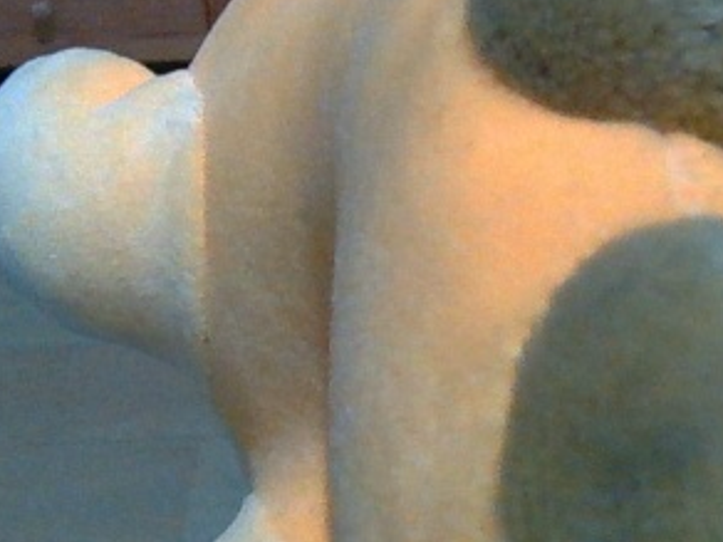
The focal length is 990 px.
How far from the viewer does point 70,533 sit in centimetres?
79.0

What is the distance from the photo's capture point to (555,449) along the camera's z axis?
5.4cm

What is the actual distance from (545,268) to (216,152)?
7.0 cm

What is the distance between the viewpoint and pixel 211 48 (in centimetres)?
13.8

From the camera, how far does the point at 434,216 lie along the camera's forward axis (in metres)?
0.064

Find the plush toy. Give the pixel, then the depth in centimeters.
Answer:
[627,290], 5.4 centimeters

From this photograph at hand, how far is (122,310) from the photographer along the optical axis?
134 mm

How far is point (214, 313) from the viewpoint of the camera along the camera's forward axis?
124mm

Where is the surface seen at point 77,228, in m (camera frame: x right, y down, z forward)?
(-0.037, -0.006, 0.132)

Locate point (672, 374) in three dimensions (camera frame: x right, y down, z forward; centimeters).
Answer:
(1.6, 0.5, 5.0)

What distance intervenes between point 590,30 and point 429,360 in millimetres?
23

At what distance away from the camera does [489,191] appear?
0.062 meters

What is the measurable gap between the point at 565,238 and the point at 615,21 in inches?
0.53

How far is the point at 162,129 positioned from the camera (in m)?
0.130

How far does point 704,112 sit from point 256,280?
0.224ft
